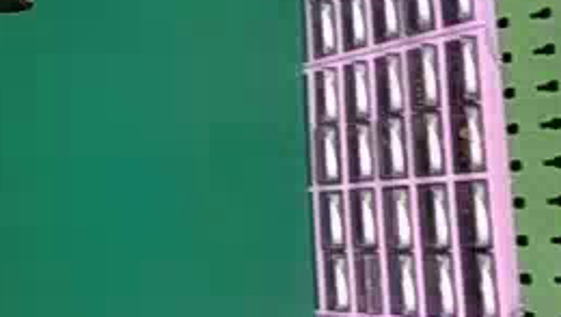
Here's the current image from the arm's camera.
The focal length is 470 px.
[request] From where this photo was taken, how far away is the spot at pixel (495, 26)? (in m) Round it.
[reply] 0.66 m
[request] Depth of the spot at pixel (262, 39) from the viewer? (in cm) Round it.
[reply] 57 cm
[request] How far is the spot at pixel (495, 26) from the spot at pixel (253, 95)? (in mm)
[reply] 361 mm
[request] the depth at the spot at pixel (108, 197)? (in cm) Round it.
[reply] 35 cm
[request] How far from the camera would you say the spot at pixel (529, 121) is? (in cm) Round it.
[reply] 63 cm
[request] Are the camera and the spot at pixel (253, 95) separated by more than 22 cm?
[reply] yes
